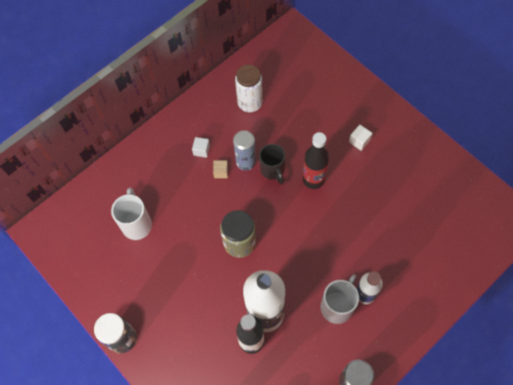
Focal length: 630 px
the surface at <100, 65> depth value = 2.78 m
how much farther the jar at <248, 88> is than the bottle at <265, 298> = 0.37 m
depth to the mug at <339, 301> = 1.54 m
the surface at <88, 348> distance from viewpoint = 2.29 m
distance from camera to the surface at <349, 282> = 1.47 m
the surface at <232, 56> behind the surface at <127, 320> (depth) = 0.30 m
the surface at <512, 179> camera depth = 2.51 m
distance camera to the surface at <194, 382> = 1.48 m
